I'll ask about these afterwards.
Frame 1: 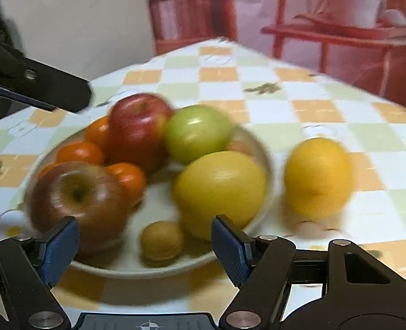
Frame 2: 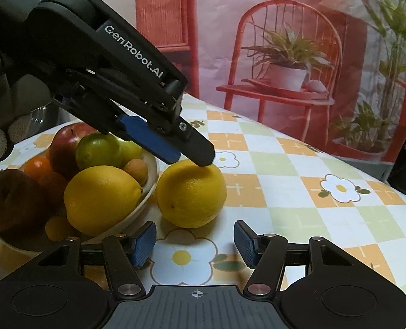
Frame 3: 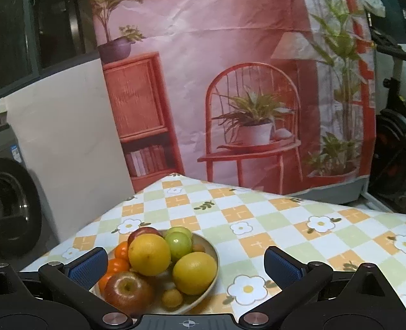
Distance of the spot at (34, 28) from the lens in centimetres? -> 97.9 centimetres or so.
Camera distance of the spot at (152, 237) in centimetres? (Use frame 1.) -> It's about 20.5 centimetres away.
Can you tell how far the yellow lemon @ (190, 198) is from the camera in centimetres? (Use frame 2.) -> Estimated at 15.5 centimetres.
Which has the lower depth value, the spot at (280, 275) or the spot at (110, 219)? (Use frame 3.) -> The spot at (280, 275) is closest.
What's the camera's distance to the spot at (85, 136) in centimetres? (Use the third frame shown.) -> Around 111.9 centimetres.
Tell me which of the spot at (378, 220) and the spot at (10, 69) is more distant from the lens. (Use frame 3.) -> The spot at (10, 69) is further away.
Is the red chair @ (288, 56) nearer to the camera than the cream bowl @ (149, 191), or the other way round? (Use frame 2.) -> It's the cream bowl.
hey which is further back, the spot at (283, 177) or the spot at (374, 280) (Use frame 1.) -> That's the spot at (283, 177).
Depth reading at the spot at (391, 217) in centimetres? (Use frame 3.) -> About 37.4 centimetres from the camera.
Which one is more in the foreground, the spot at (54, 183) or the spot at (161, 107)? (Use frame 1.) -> The spot at (54, 183) is nearer.
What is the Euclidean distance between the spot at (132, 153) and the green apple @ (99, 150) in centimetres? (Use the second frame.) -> It's about 5.0 centimetres.
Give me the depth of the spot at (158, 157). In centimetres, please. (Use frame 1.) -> 26.1 centimetres or so.
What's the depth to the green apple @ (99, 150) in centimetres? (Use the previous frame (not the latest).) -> Estimated at 17.8 centimetres.
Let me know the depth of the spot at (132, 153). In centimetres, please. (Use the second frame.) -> The camera is 22.5 centimetres from the spot at (132, 153).
